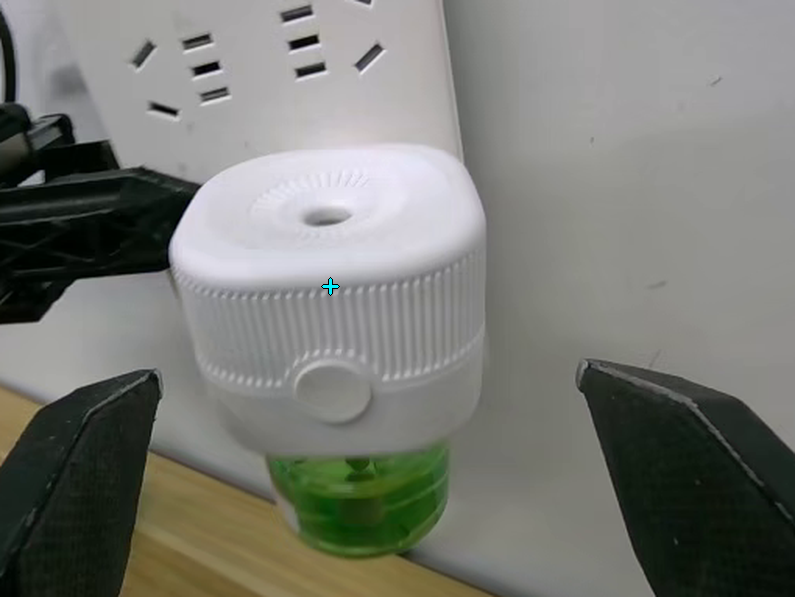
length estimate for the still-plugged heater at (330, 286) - 3.9 in
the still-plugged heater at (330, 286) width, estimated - 2.0 in
